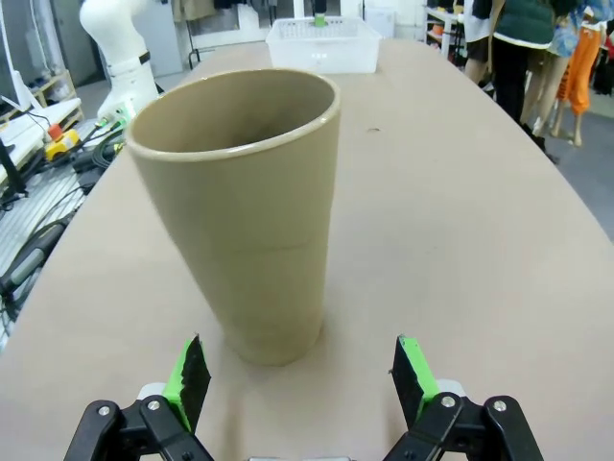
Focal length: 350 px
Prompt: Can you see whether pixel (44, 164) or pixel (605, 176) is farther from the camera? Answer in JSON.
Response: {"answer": "pixel (605, 176)"}

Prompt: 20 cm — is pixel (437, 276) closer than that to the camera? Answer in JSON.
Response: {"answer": false}

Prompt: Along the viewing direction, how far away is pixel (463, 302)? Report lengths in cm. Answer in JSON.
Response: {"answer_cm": 24.2}

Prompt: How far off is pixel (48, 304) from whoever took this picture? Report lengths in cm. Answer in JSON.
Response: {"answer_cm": 25.3}

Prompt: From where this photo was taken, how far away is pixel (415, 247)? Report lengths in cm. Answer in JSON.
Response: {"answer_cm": 28.3}

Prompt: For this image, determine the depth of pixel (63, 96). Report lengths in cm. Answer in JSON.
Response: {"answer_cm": 244.4}

